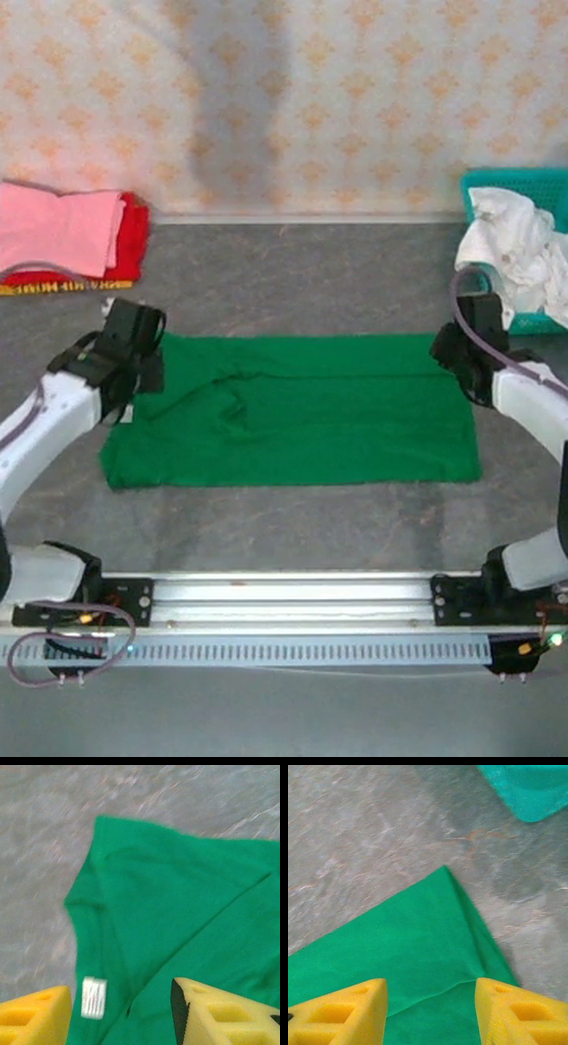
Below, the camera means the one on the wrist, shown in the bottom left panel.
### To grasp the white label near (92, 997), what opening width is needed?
22mm.

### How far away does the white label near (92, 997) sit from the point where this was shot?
205mm.

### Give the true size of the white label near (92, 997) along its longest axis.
35mm.

